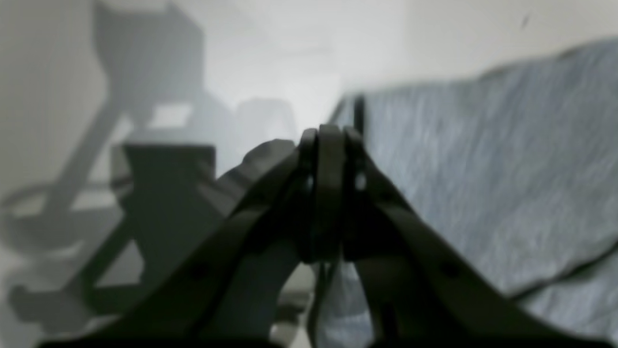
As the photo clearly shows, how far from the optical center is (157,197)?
0.165 metres

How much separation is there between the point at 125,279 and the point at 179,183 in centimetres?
5.5

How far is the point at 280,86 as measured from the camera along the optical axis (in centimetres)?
17.2

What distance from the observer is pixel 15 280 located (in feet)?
0.502

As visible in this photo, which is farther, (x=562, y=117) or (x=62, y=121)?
(x=562, y=117)

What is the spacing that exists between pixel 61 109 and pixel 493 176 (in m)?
0.249

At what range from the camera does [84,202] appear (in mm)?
157

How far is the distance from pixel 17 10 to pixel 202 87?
8.8 centimetres

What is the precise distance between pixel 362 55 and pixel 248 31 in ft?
0.211

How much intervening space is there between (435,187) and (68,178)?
0.200 m

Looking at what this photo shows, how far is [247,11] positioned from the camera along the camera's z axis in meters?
0.168

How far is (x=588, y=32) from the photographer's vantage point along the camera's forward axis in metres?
0.211

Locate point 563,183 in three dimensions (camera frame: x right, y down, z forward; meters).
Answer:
(0.189, 0.007, 0.221)

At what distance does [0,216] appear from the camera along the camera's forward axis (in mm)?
150

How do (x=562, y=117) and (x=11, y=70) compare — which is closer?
(x=11, y=70)

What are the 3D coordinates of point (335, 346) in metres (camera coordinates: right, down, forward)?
(0.016, 0.100, 0.181)

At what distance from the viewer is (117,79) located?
159mm

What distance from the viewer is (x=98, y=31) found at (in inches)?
6.17

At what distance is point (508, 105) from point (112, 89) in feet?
0.764

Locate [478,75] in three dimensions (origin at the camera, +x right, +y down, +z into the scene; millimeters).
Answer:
(108, -63, 194)
